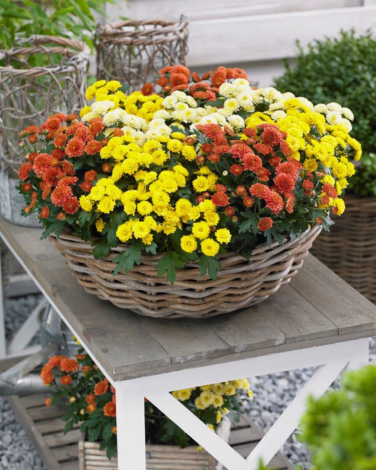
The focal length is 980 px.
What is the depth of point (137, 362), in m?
1.468
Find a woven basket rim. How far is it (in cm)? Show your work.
Pixel: (227, 255)
Edge pixels: (50, 234), (319, 229)
Span in pixels = sqrt((319 - 50)^2 + (234 - 229)^2) = 269 px
True span: about 40.8 cm
Depth = focal length * true span / span in pixels = 980 * 40.8 / 269 = 148.6 cm
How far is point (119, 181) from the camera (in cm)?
149.9
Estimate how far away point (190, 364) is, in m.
1.498
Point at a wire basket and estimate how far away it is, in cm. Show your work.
Pixel: (139, 48)
Edge pixels: (97, 60), (187, 36)
Span in pixels = sqrt((187 - 97)^2 + (60 - 36)^2) = 93 px
True span: about 21.8 cm
Depth = focal length * true span / span in pixels = 980 * 21.8 / 93 = 229.7 cm
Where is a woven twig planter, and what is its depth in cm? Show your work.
Pixel: (188, 280)
Edge pixels: (79, 280), (297, 271)
Span in pixels = sqrt((297 - 79)^2 + (280 - 271)^2) = 218 px
True span: about 33.9 cm
Depth = focal length * true span / span in pixels = 980 * 33.9 / 218 = 152.4 cm
